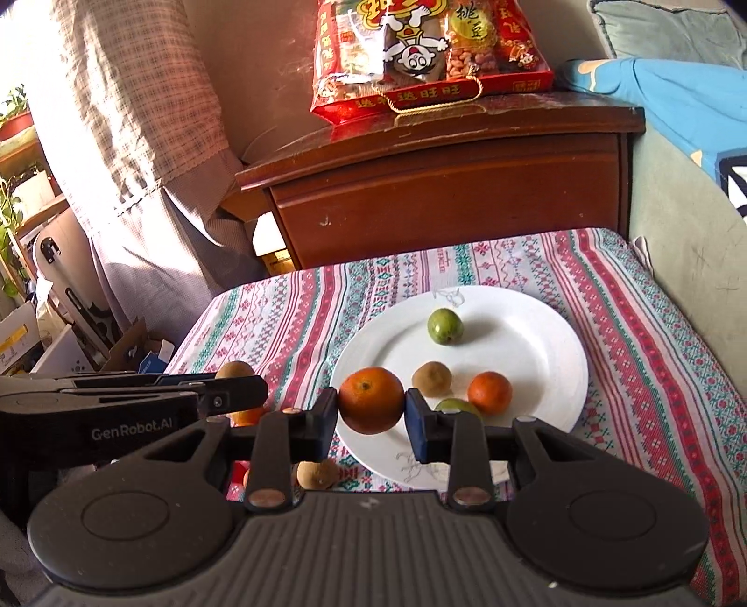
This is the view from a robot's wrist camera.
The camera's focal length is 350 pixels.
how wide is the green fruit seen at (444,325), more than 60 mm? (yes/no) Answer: no
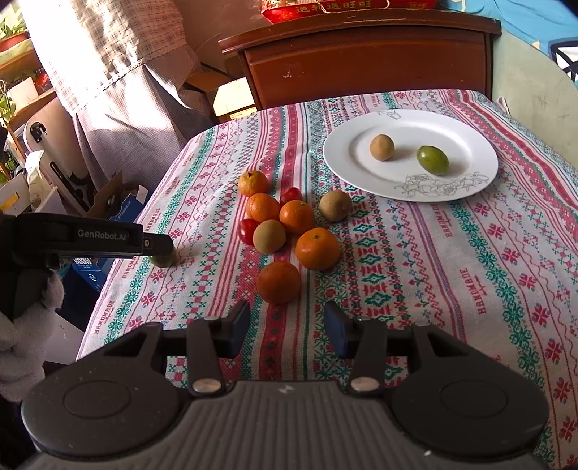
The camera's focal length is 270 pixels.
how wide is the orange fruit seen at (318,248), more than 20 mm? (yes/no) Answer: yes
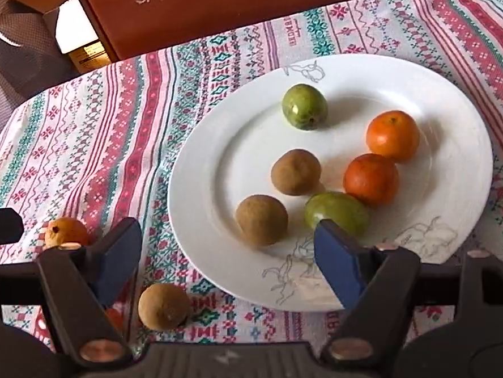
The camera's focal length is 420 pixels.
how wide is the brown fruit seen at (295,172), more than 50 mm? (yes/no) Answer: no
